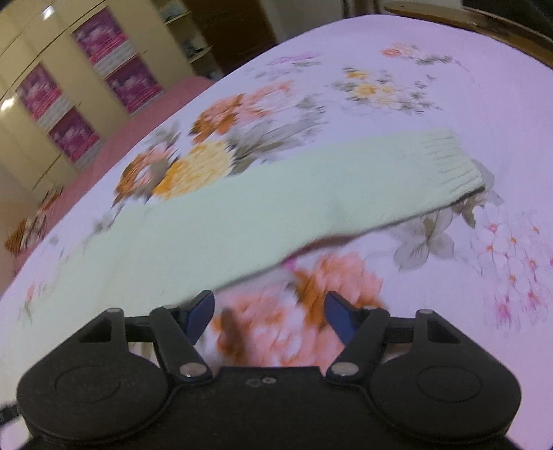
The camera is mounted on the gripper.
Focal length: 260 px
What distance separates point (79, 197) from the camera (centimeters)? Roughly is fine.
132 cm.
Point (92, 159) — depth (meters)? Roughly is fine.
2.01 m.
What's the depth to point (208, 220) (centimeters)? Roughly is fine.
23 cm.
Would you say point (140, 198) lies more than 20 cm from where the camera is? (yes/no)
Yes.
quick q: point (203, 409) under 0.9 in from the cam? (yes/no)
No.
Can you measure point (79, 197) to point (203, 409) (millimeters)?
1804 mm.
